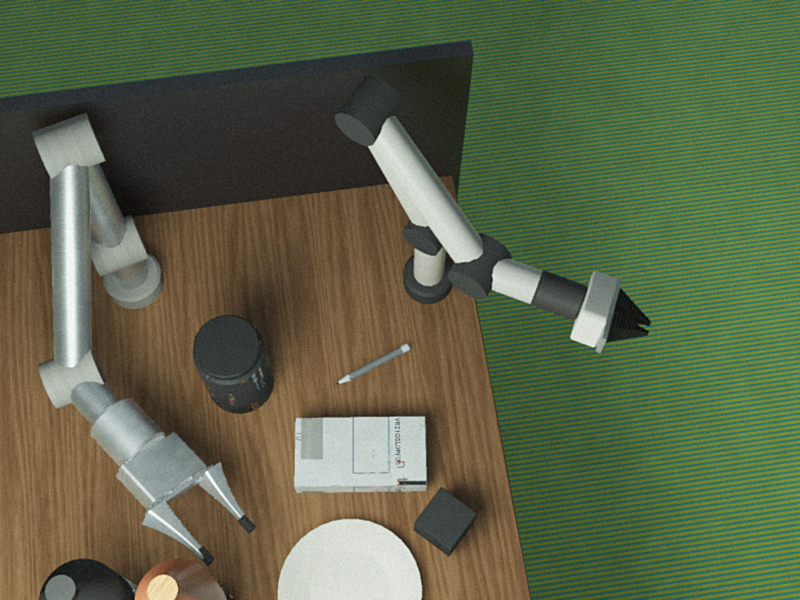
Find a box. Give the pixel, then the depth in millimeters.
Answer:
(360, 454), 1495 millimeters

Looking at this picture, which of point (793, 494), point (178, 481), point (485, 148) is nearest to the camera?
point (178, 481)

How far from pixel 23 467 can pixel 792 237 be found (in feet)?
5.10

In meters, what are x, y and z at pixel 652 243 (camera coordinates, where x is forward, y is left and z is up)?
(2.330, -0.506, 0.113)

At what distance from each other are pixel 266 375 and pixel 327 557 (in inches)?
9.61

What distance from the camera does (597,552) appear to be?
82.85 inches

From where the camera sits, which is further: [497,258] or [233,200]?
[233,200]

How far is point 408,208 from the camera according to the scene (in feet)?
4.59

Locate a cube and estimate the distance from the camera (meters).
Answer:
(445,521), 1.446 meters

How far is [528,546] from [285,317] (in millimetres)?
764

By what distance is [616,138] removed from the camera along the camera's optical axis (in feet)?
7.93

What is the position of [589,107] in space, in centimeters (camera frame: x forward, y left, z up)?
(244.5, -39.8, 40.4)

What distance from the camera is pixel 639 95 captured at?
8.058 ft

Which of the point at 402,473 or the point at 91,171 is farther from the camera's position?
the point at 402,473

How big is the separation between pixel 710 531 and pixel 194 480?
3.602 feet

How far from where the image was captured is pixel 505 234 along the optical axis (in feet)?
7.66

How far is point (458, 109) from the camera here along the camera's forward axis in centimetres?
151.6

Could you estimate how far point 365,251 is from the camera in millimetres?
1643

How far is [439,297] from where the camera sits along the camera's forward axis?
159.5 centimetres
